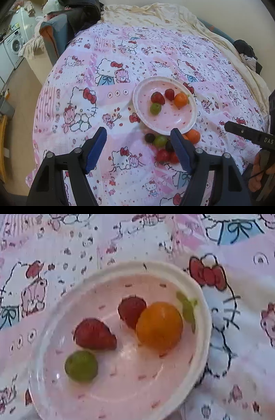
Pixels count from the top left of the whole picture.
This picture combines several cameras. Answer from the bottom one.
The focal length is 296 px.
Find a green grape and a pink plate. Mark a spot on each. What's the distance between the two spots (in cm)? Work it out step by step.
Green grape: at (81, 366), depth ≈ 29.1 cm
Pink plate: at (127, 409), depth ≈ 26.7 cm
Difference in the image plane ≈ 5.9 cm
Depth difference = 29.1 - 26.7 = 2.4 cm
Total distance = sqrt(difference in the image plane^2 + depth difference^2) = sqrt(5.9^2 + 2.4^2) = 6.4 cm
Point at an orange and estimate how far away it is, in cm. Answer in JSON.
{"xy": [159, 325], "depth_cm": 25.7}
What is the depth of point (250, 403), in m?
0.21
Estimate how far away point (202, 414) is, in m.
0.23
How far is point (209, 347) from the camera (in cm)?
23.0
